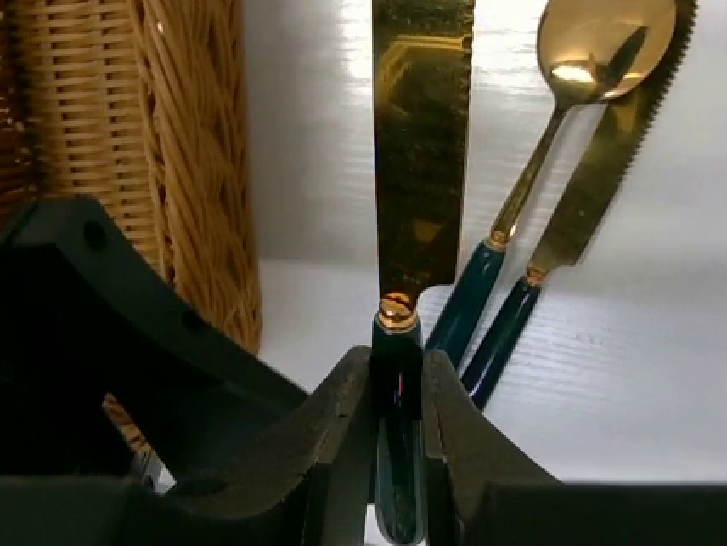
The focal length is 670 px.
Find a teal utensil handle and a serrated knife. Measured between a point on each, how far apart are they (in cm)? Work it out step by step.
Teal utensil handle: at (464, 308), depth ≈ 24.9 cm
Serrated knife: at (597, 181), depth ≈ 22.8 cm
Difference in the image plane ≈ 6.2 cm
Depth difference = 24.9 - 22.8 = 2.1 cm
Straight-line distance = √(difference in the image plane² + depth difference²) = √(6.2² + 2.1²) = 6.5 cm
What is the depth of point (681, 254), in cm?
22.7
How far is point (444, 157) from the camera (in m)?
0.12
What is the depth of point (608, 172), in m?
0.23
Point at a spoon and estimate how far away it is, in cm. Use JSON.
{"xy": [607, 24], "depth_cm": 21.1}
